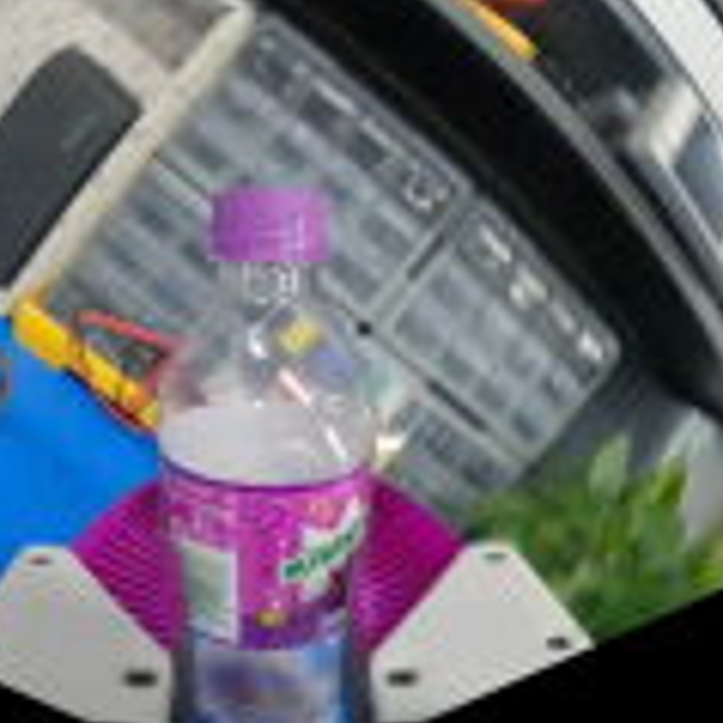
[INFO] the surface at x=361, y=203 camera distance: 50.4 cm
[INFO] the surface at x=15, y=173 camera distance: 35.5 cm
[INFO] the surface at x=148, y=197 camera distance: 46.5 cm
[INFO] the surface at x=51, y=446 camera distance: 33.1 cm
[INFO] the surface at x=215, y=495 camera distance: 10.7 cm
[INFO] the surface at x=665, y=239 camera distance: 42.5 cm
